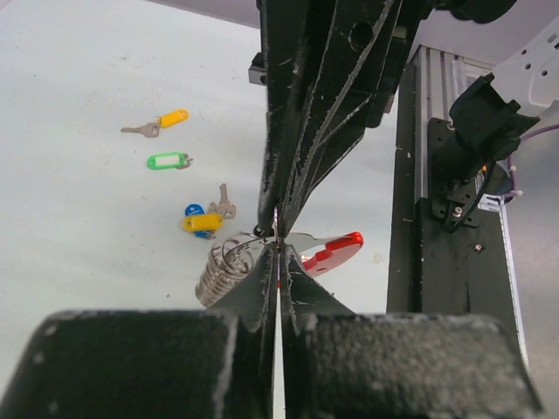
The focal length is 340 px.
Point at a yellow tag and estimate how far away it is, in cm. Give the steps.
Position in the image: (169, 120)
Edge pixels: (160, 123), (187, 113)
Size in pixels = sqrt((187 - 160)^2 + (123 - 113)^2) = 29 px
Actual size: about 4.2 cm
Distance from the camera = focal length * actual size / size in pixels = 340 * 4.2 / 29 = 49.2 cm
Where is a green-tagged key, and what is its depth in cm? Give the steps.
Position in the image: (169, 161)
Edge pixels: (147, 161), (191, 160)
Size in pixels = sqrt((191 - 147)^2 + (161 - 160)^2) = 44 px
Actual size: about 5.9 cm
Distance from the camera = focal length * actual size / size in pixels = 340 * 5.9 / 44 = 45.6 cm
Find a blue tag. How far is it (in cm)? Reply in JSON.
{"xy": [193, 209], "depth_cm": 42.9}
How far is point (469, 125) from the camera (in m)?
0.423
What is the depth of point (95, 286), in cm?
36.9
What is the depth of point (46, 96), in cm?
48.9
